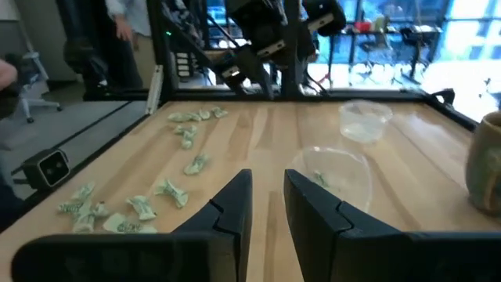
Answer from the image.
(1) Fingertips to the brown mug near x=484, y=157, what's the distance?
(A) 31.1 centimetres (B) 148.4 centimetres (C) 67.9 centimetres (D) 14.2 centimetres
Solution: (A)
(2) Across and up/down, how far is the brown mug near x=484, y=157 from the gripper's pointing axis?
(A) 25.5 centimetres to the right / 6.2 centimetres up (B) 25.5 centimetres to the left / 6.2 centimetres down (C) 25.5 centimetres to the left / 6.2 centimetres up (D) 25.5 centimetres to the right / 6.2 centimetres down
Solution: (D)
